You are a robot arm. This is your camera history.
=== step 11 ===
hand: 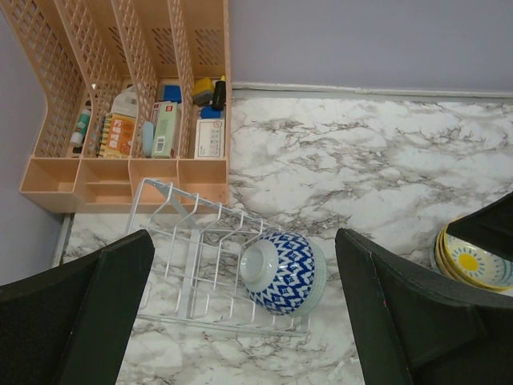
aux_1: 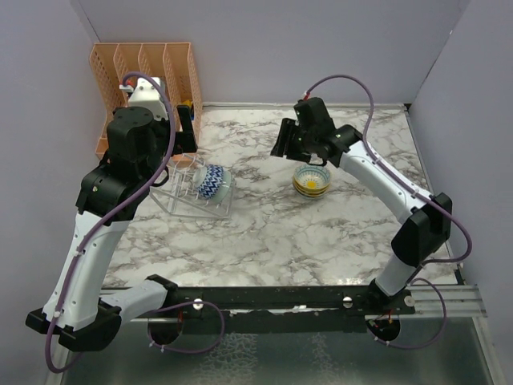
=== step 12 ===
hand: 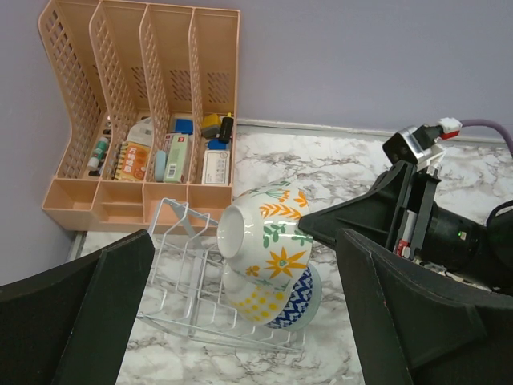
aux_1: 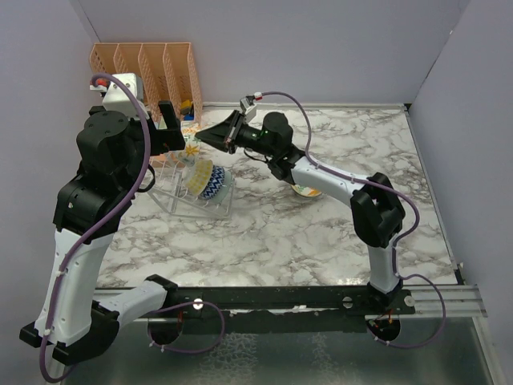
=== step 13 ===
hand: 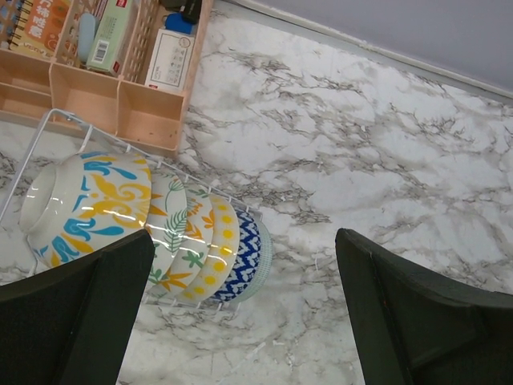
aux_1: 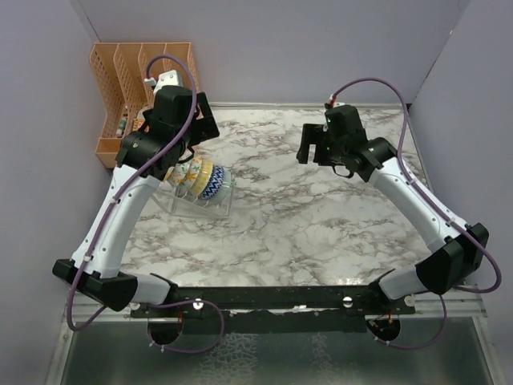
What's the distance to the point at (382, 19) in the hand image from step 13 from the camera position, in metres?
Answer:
Maybe 0.544 m.
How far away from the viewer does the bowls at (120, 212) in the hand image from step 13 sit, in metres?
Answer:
Around 0.224 m.
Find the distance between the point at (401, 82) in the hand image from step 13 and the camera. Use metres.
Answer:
The depth is 0.606 m.
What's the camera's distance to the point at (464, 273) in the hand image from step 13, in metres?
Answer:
I'd estimate 0.572 m.
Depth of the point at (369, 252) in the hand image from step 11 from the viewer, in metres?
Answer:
Somewhere near 0.107 m.
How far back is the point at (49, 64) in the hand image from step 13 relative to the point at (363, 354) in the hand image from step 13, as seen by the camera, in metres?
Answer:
Looks like 0.269 m.
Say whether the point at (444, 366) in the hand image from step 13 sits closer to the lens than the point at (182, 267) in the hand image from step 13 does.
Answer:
yes
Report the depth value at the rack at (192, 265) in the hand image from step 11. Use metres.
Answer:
0.539 m or so.
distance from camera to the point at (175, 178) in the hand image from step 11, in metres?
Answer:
0.573 m from the camera.
